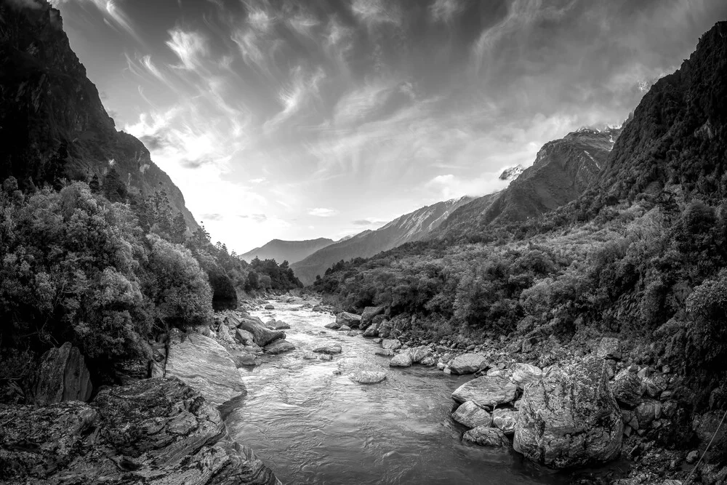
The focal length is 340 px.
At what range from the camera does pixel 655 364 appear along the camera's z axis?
11.9 m

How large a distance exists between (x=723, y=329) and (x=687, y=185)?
212 ft

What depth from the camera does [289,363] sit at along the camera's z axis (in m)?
23.5

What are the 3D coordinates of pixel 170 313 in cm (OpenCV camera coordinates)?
(-1073, 392, 1864)

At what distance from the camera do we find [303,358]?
25.0m

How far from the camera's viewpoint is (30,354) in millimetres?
10742

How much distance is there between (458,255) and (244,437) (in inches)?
1368

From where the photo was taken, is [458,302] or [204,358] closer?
[204,358]

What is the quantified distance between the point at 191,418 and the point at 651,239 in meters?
20.3

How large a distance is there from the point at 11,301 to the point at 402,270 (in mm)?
38446

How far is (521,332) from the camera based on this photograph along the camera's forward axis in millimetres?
22203

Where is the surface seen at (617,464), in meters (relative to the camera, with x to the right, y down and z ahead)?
(7.37, 6.43, 9.72)

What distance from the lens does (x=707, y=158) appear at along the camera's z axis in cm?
6078

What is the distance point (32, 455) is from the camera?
6855mm

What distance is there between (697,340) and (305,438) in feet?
44.5

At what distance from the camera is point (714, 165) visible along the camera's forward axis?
57.9m

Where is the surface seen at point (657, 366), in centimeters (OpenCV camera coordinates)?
(1032, 434, 1177)

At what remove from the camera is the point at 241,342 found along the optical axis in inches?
1053

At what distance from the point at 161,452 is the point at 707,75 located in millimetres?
115429

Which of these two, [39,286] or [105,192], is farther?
[105,192]

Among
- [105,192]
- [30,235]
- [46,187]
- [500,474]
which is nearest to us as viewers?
[500,474]

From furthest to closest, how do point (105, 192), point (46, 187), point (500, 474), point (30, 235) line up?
point (105, 192) > point (46, 187) > point (30, 235) > point (500, 474)

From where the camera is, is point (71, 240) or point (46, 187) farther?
point (46, 187)
